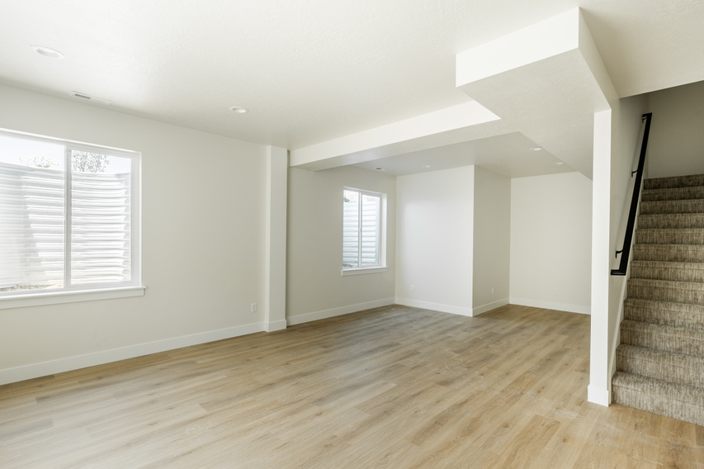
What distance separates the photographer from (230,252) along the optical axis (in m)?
4.80

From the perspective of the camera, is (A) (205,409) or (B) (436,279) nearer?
(A) (205,409)

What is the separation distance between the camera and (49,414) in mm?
2772

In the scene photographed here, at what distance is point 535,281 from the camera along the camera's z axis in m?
6.56

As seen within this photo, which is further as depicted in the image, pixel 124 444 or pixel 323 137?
pixel 323 137

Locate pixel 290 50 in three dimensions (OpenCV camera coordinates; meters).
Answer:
(-0.42, -1.26, 2.47)

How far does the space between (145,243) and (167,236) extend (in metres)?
0.23

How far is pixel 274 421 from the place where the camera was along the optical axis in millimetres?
2601

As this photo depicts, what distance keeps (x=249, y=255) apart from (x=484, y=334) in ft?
11.0

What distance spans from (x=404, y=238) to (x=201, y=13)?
538 centimetres

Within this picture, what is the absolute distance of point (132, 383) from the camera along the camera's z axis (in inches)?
131

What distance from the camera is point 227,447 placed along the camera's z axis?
2.30 m

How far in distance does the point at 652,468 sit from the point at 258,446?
231 cm

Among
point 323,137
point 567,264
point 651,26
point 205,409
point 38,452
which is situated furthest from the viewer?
point 567,264

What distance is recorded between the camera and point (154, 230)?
4.15m

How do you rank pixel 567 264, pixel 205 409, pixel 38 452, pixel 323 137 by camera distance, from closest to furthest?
pixel 38 452, pixel 205 409, pixel 323 137, pixel 567 264

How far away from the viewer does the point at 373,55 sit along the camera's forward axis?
2.49 meters

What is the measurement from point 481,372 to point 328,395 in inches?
59.7

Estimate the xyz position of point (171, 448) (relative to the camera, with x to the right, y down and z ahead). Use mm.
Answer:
(-1116, 1333, 2311)

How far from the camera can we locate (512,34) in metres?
2.13

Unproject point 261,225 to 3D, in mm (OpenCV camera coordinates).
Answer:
(-1260, -123, 5126)

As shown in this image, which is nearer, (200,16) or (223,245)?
(200,16)

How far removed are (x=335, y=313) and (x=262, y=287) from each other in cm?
143
